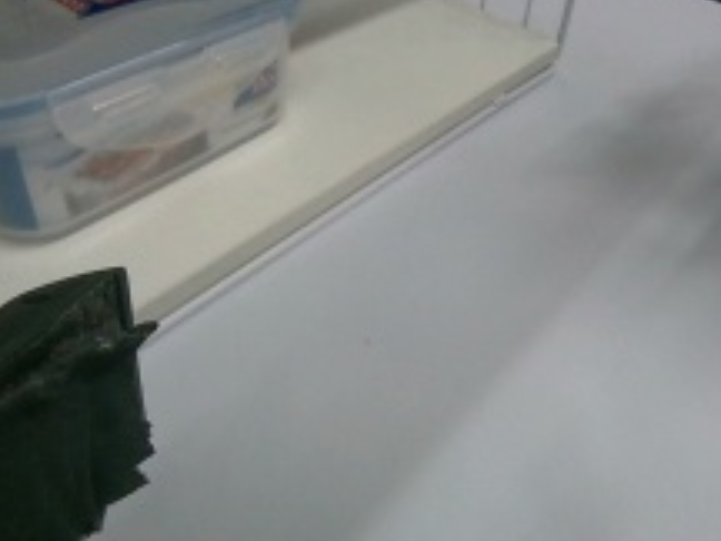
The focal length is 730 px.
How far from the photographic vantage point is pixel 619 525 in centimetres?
17.9

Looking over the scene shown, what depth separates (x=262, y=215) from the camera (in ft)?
0.780

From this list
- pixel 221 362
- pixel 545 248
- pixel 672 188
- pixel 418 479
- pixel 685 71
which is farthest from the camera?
pixel 685 71

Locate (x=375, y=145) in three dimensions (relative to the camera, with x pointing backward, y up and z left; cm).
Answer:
(-27.2, 4.7, -0.6)

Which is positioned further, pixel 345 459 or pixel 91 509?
pixel 345 459

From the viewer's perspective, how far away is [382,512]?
0.179m

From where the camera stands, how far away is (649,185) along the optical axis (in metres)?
0.291

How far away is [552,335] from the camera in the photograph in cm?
22.6

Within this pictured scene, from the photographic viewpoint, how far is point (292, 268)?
0.241 meters

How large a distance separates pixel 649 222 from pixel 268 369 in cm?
15.9

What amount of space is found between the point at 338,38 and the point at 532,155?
0.341 ft

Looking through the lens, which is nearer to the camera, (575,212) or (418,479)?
(418,479)

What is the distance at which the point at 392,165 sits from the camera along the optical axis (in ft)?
0.906

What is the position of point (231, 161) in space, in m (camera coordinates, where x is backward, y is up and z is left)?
(-0.257, 0.038, 0.044)

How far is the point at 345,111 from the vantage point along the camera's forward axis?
0.287 m

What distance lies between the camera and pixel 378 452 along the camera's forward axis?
0.629 ft

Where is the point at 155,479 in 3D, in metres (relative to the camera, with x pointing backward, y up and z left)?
(-0.183, -0.052, 0.050)

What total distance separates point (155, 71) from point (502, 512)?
0.499 feet

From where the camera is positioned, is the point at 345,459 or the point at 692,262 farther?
the point at 692,262

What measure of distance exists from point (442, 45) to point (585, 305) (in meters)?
0.158

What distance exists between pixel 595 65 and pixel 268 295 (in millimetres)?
232

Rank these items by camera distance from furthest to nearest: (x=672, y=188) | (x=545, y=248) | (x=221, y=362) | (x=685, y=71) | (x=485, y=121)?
(x=685, y=71), (x=485, y=121), (x=672, y=188), (x=545, y=248), (x=221, y=362)

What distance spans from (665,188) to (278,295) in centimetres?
16.9
